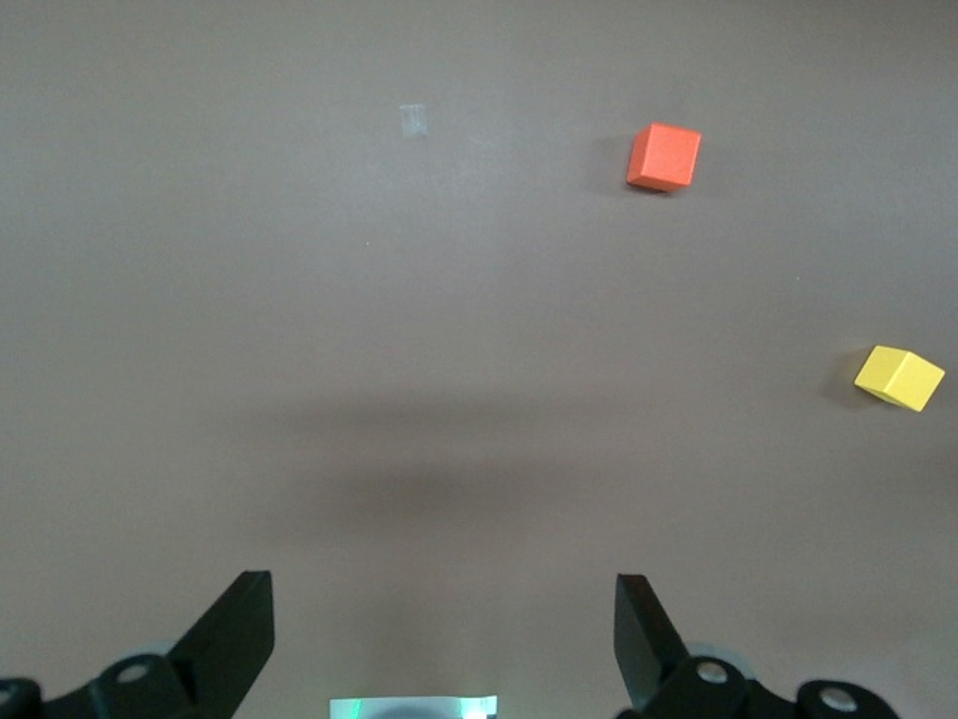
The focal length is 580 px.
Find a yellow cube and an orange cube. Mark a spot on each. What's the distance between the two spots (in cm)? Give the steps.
Yellow cube: pixel (897, 378), depth: about 60.2 cm
Orange cube: pixel (662, 158), depth: about 54.4 cm
Difference in the image plane: about 33.7 cm
Depth difference = 60.2 - 54.4 = 5.8 cm
Distance = sqrt(difference in the image plane^2 + depth difference^2) = sqrt(33.7^2 + 5.8^2) = 34.2 cm
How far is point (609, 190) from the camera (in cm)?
59.1
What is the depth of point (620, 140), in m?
0.582
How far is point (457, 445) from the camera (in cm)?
63.0
